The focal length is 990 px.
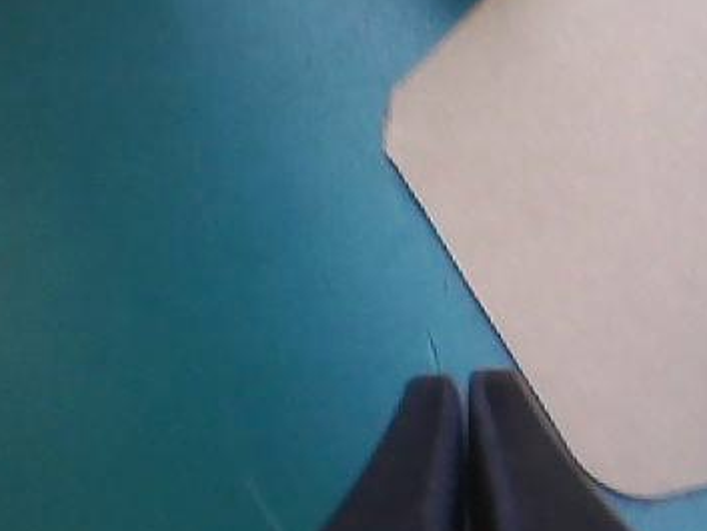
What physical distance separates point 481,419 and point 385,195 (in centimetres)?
17.0

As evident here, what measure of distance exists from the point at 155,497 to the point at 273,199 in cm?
8.1

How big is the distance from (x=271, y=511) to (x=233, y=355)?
0.04 meters

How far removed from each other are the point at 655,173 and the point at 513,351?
2.44 inches

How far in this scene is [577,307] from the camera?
250 mm

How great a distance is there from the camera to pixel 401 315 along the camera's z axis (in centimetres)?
25.8

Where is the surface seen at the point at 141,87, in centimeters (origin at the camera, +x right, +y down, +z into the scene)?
(-6.1, -5.2, 29.1)

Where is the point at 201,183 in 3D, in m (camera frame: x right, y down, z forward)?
(-0.042, -0.023, 0.279)

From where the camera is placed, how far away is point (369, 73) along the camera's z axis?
0.28 metres

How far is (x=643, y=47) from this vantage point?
26.9 cm

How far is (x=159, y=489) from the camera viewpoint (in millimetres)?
255

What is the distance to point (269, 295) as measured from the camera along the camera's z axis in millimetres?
265

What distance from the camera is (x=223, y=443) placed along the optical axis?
0.26 metres

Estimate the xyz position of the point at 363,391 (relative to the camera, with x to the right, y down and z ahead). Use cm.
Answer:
(0.3, 3.2, 25.3)

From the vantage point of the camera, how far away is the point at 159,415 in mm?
261

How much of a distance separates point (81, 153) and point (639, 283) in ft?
0.52

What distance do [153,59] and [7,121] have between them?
0.146 feet

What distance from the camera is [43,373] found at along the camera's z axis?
270 millimetres
